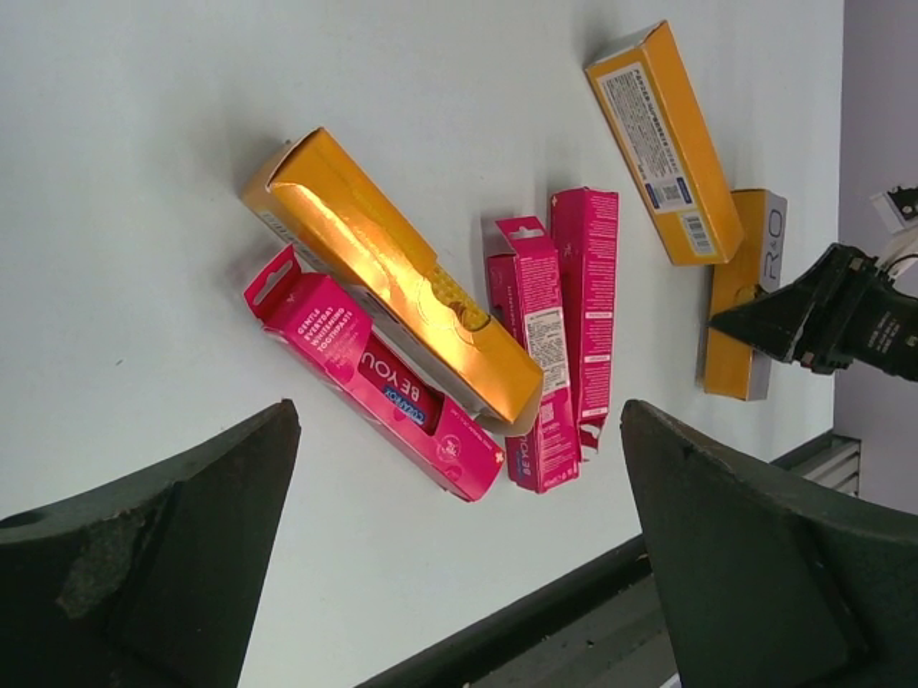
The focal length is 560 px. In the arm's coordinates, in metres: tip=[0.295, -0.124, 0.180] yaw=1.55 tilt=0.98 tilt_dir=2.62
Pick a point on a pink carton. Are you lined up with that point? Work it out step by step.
Pink carton: pixel (301, 307)
Where the gripper would land if lowered straight down: (267, 367)
Offset right in the image ≈ 0.006 m
Offset up in the image ≈ 0.030 m
Image right, in the arm's axes = (cos(yaw), sin(yaw)) = (cos(1.55), sin(1.55)) = (0.021, 1.000)
Image up, in the arm's axes = (-sin(yaw), cos(yaw)) = (-1.000, 0.021)
Move = offset right * image right + offset up * image up = 0.006 * (0.021, 1.000) + 0.030 * (-1.000, 0.021) = (-0.030, 0.007) m
Goal = tip + move = (0.295, -0.124) + (-0.030, 0.007) = (0.265, -0.117) m
Distance to move = sqrt((-0.030)^2 + 0.007^2) = 0.031 m
Lined up (within 0.02 m)? 0.031 >= 0.02, so no
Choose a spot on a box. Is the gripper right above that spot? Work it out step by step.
Box: pixel (641, 86)
Where the gripper would land if lowered straight down: (267, 367)
Offset right in the image ≈ 0.249 m
Offset up in the image ≈ 0.184 m
Image right, in the arm's axes = (cos(yaw), sin(yaw)) = (cos(1.55), sin(1.55)) = (0.021, 1.000)
Image up, in the arm's axes = (-sin(yaw), cos(yaw)) = (-1.000, 0.021)
Move = offset right * image right + offset up * image up = 0.249 * (0.021, 1.000) + 0.184 * (-1.000, 0.021) = (-0.179, 0.253) m
Goal = tip + move = (0.295, -0.124) + (-0.179, 0.253) = (0.116, 0.129) m
Distance to move = sqrt((-0.179)^2 + 0.253^2) = 0.310 m
Lined up (within 0.02 m)? 0.310 >= 0.02, so no
